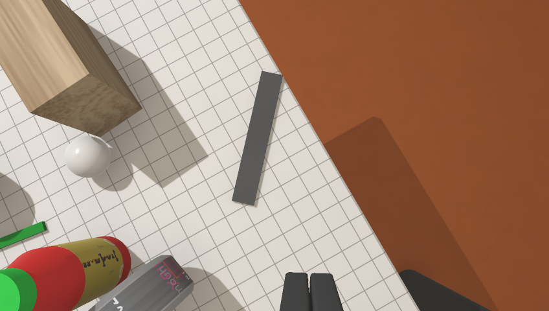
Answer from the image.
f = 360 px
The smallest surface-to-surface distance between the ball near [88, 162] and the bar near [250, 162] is 106 mm.
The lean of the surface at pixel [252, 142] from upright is 90°.
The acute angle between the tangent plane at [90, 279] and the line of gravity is 0°.
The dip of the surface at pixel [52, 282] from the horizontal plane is 67°.
